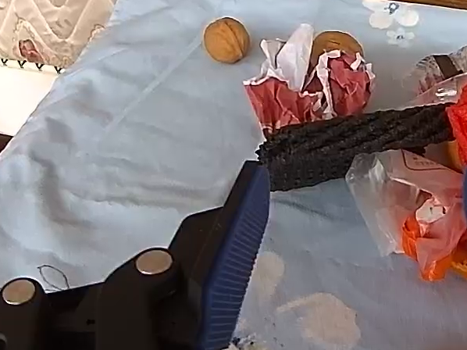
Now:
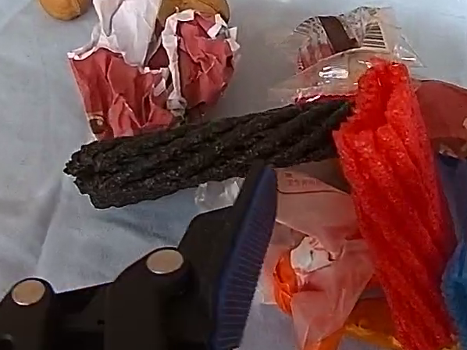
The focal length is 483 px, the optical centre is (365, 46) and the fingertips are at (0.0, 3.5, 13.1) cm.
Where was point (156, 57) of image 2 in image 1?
[312, 84]
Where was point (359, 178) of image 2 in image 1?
[460, 161]
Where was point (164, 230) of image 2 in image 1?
[321, 208]
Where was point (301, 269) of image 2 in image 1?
[423, 221]
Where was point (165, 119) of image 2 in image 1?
[323, 126]
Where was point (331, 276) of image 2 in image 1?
[444, 225]
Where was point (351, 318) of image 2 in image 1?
[456, 255]
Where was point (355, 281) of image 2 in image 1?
[457, 229]
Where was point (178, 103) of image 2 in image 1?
[331, 116]
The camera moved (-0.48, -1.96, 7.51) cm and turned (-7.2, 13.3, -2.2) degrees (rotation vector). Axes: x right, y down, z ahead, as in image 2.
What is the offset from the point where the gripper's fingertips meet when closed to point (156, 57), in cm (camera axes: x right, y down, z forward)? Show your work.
Match in image 1: (312, 84)
Lens distortion: too large to triangulate
Depth ~ 20.1 cm
Right of the camera ~ -9.3 cm
Down from the camera ~ 0.5 cm
From the fingertips = (right, down, depth) - fingertips = (-9.3, 0.5, 20.1) - (0.0, 3.5, 13.1) = (-9.3, -3.0, 7.0) cm
Between the fingers? no
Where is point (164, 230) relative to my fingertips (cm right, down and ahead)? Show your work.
Match in image 1: (321, 208)
Lens distortion: too large to triangulate
Depth ~ 17.1 cm
Right of the camera ~ -8.1 cm
Down from the camera ~ 7.4 cm
From the fingertips = (right, down, depth) - fingertips = (-8.1, 7.4, 17.1) - (0.0, 3.5, 13.1) = (-8.1, 3.9, 4.0) cm
Between the fingers? no
